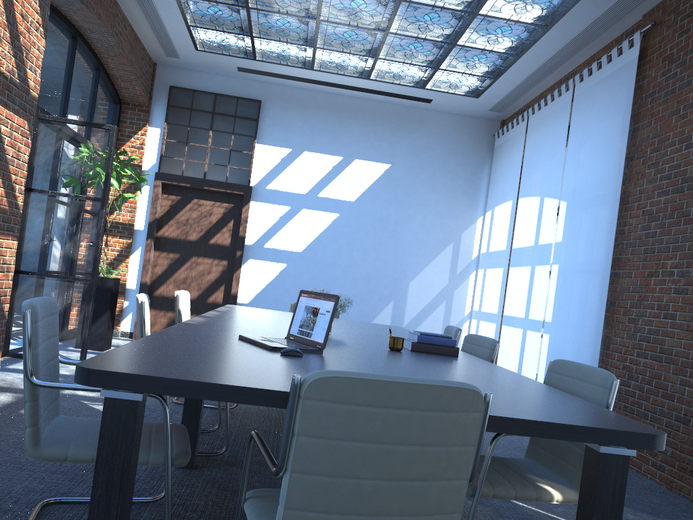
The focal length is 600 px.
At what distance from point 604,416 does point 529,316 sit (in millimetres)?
5082

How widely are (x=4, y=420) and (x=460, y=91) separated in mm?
6732

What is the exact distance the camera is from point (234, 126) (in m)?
8.78

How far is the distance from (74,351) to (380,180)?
4.95 metres

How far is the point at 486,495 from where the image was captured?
97.4 inches

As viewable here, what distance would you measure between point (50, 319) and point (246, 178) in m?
6.52

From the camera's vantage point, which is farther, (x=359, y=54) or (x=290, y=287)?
(x=290, y=287)

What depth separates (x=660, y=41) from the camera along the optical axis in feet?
17.0

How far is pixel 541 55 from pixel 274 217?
13.8ft

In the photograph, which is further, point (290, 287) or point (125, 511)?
point (290, 287)

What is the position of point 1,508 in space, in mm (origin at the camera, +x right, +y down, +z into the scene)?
(-1477, 958, 2565)

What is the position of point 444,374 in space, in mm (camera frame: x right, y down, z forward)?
(435, 398, 2652)

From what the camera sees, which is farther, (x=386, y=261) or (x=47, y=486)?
(x=386, y=261)

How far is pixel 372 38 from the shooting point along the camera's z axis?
22.6ft

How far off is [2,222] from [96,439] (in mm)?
3137

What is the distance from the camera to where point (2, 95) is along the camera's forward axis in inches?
177

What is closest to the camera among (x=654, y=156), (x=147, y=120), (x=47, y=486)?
(x=47, y=486)

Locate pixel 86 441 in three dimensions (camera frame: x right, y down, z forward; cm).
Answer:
(-101, 61, 233)

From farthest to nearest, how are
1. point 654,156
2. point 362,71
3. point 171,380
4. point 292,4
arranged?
point 362,71, point 292,4, point 654,156, point 171,380

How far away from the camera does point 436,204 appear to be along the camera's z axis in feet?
30.0

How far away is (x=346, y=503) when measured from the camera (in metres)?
1.52

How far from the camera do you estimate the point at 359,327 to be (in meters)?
5.23

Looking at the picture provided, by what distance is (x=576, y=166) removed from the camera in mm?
6307
